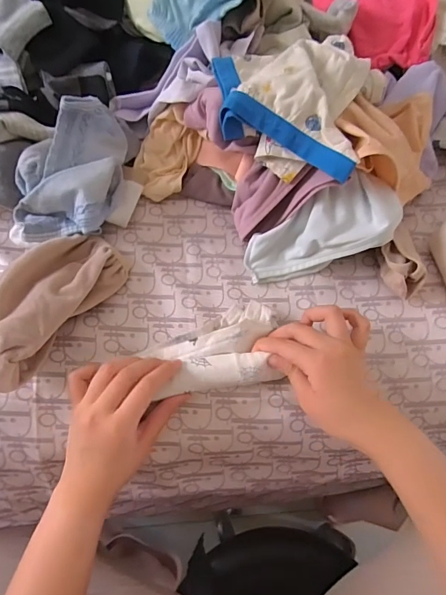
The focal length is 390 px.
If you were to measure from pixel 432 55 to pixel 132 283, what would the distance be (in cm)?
48.2

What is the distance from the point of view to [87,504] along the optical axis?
330mm

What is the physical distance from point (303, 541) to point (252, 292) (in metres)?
0.409

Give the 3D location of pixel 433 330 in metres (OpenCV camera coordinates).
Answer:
(0.226, 0.035, 0.414)

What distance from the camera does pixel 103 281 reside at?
1.308ft

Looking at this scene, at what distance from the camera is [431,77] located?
0.464 metres

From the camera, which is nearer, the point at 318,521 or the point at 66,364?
the point at 66,364

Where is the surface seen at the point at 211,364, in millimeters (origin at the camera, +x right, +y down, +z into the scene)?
(-11, 65, 376)

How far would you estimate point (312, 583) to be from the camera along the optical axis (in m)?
0.515

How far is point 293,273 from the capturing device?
0.431 metres

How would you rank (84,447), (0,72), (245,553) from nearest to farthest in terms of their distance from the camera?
(84,447)
(0,72)
(245,553)

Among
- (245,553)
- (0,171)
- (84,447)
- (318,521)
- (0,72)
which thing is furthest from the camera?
(318,521)

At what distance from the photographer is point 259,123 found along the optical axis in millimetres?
368

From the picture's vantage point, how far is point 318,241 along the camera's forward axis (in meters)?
0.399

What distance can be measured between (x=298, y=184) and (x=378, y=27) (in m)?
0.280

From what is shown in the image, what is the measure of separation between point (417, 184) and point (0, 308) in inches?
17.74

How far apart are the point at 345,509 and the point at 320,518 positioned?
0.205 feet

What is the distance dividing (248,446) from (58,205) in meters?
0.322

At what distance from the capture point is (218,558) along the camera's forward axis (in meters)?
0.539

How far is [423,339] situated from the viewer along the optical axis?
0.412m

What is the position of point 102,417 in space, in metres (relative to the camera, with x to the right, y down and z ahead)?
(-0.102, 0.102, 0.328)

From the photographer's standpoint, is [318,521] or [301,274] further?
[318,521]

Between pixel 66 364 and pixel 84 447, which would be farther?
pixel 66 364
